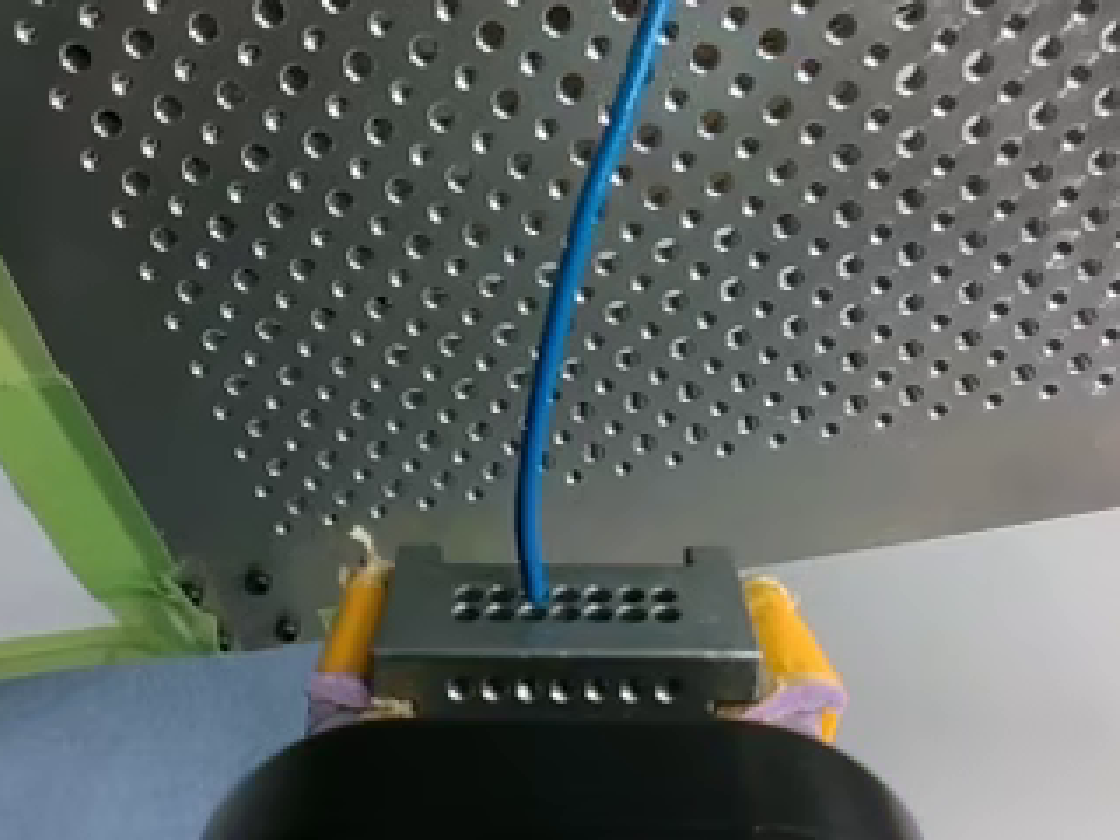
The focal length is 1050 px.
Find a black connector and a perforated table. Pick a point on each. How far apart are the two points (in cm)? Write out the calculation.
Black connector: pixel (565, 652), depth ≈ 11.0 cm
Perforated table: pixel (894, 264), depth ≈ 35.8 cm
Offset across the image ≈ 14.2 cm
Depth offset = 35.8 - 11.0 = 24.8 cm
Distance = sqrt(offset across the image^2 + depth offset^2) = sqrt(14.2^2 + 24.8^2) = 28.6 cm
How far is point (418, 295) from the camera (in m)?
0.362
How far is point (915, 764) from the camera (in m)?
0.558
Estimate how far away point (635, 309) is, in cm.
36.7
